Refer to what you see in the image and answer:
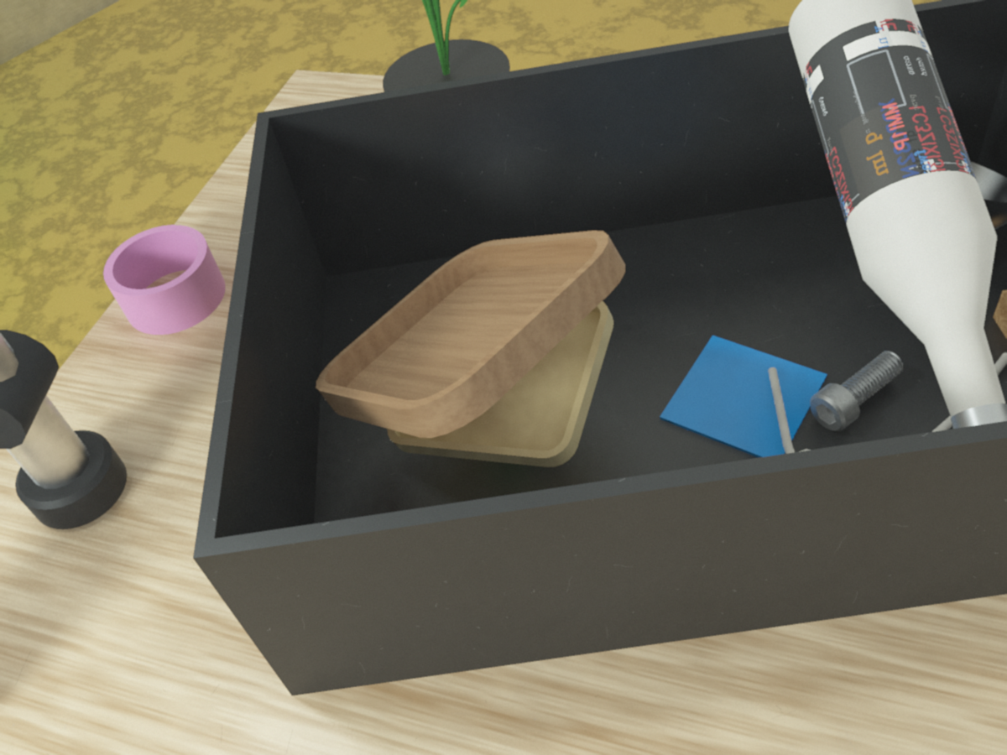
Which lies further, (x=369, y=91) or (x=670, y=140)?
(x=369, y=91)

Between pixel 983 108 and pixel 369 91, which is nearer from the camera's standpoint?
pixel 983 108

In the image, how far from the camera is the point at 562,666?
23.50 inches

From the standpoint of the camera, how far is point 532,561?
0.512 metres

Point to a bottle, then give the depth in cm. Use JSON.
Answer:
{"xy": [905, 185], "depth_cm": 55.1}

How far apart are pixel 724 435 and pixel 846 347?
0.129m

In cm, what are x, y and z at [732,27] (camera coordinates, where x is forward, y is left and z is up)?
(223.0, -53.2, 81.5)

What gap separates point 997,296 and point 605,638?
1.388 ft

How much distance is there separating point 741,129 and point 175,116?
1.837 m

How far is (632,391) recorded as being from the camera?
731 mm

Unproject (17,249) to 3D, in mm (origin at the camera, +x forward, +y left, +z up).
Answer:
(2016, 1022, 269)

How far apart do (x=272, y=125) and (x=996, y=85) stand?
1.907 ft

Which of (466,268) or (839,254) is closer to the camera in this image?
(466,268)

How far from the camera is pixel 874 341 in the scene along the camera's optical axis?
0.733 metres

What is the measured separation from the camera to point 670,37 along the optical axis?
2236mm

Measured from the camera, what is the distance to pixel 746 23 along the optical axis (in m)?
2.232

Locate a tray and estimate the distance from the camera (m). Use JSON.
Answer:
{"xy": [469, 330], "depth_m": 0.629}

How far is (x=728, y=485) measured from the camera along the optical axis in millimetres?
475

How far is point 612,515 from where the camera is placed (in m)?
0.486
